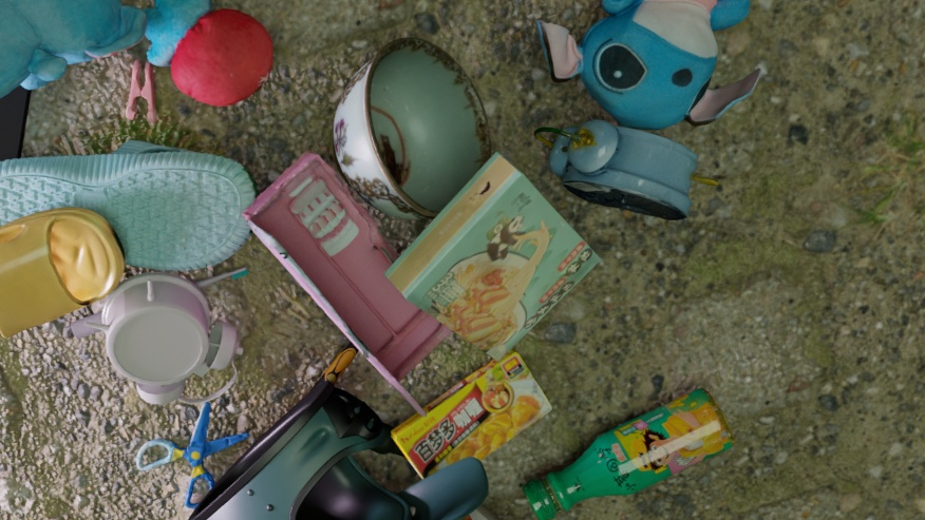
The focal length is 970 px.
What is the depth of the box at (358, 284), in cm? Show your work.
Endpoints: (246, 208), (424, 412)
True size ≈ 24.5 cm
Size in pixels = √((424 - 246)² + (412 - 208)²) = 271 px
Depth = focal length × true size / size in pixels = 970 × 24.5 / 271 = 87.7 cm
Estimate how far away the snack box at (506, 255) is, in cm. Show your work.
Endpoints: (424, 312), (541, 194)
True size ≈ 15.3 cm
Size in pixels = √((541 - 424)² + (312 - 194)²) = 166 px
Depth = focal length × true size / size in pixels = 970 × 15.3 / 166 = 89.4 cm
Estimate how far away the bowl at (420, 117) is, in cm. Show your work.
Endpoints: (466, 74), (353, 189)
True size ≈ 14.6 cm
Size in pixels = √((466 - 353)² + (189 - 74)²) = 161 px
Depth = focal length × true size / size in pixels = 970 × 14.6 / 161 = 88.0 cm
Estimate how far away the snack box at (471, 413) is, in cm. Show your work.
Endpoints: (409, 463), (533, 377)
True size ≈ 15.4 cm
Size in pixels = √((533 - 409)² + (463 - 377)²) = 151 px
Depth = focal length × true size / size in pixels = 970 × 15.4 / 151 = 98.9 cm
